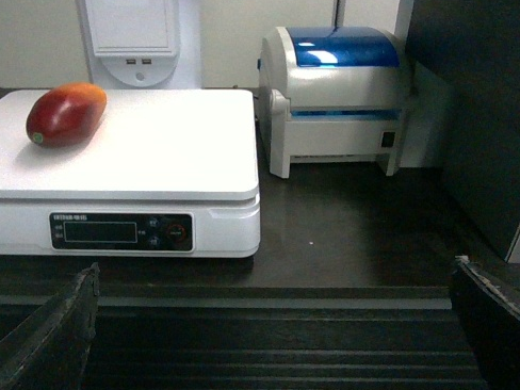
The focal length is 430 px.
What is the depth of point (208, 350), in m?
0.437
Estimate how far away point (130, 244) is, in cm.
39.1
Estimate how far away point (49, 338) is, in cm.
7.6
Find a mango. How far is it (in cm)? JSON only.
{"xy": [66, 113], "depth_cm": 42.3}
